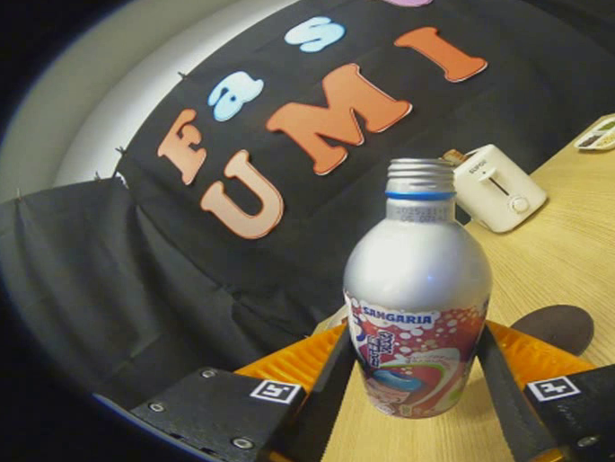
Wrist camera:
| foreground pick, the point at (273,377) vs the white toaster at (499,190) | The point at (273,377) |
| the dark round coaster at (557,327) depth (from camera) | 14.7 centimeters |
| the dark round coaster at (557,327) distance from the white toaster at (499,190) | 26.9 centimeters |
| the silver metal bottle at (418,283) distance from lens | 9.2 centimeters |
| the silver metal bottle at (418,283) ↔ the point at (403,300) distance | 0.9 centimeters |
| the point at (579,343)/the point at (394,302) farther from lens | The point at (579,343) |
